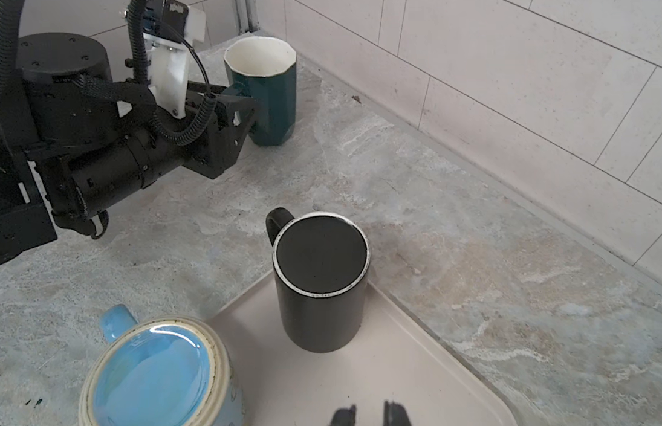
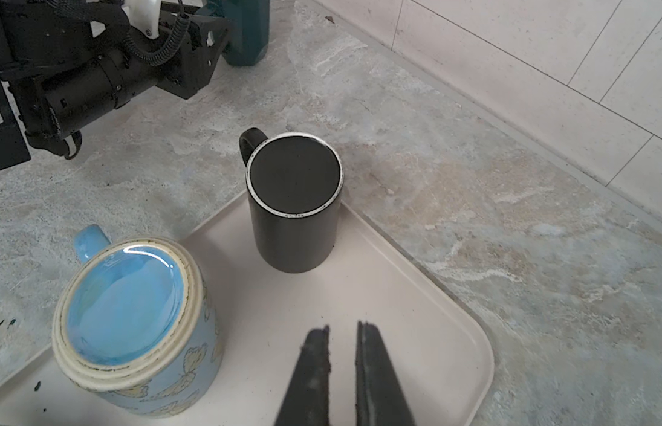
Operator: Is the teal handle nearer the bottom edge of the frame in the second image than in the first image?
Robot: no
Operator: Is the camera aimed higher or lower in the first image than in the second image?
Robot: higher
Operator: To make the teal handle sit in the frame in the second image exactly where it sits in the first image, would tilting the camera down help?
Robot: no
